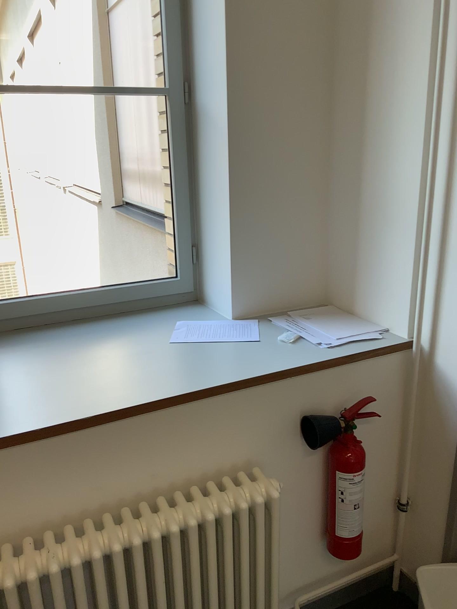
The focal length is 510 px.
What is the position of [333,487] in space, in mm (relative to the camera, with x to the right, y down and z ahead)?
(319, 573, 1528)

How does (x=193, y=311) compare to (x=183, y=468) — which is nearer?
(x=183, y=468)

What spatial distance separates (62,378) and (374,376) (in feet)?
3.09

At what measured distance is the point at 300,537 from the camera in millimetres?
1650

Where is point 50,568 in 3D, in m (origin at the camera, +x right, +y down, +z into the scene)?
(-0.39, 0.60, 1.12)

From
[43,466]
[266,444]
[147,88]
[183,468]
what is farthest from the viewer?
[147,88]

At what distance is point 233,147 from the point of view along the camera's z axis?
1.69 meters

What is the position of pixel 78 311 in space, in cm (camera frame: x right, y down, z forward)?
(-56, 5, 189)

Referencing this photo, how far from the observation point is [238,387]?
138 centimetres

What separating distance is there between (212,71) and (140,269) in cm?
267

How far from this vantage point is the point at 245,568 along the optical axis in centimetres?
135

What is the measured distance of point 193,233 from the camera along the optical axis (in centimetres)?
206

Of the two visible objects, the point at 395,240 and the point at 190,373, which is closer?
the point at 190,373

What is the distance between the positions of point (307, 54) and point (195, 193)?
0.63m

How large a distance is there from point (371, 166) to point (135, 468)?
1.18 m

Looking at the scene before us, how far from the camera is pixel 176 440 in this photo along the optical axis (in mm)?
1348

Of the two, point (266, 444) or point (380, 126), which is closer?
point (266, 444)

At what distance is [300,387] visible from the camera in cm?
149

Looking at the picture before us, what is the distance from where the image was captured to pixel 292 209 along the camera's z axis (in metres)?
1.85

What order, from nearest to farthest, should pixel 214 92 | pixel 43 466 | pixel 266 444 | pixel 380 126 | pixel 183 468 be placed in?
pixel 43 466
pixel 183 468
pixel 266 444
pixel 380 126
pixel 214 92

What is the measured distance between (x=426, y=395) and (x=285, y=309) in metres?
0.58

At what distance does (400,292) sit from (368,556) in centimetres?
97

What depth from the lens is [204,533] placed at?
4.13ft
